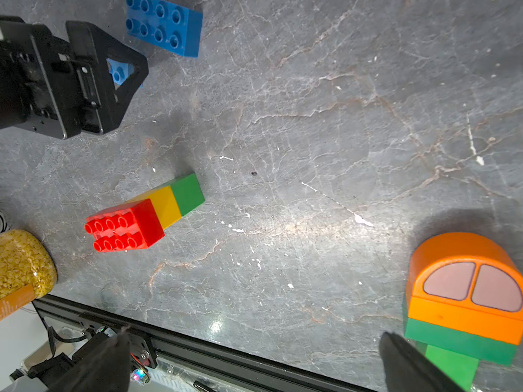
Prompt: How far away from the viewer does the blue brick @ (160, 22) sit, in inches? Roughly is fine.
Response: 8in, roughly.

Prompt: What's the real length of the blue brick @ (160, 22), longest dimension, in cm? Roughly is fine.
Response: 7cm.

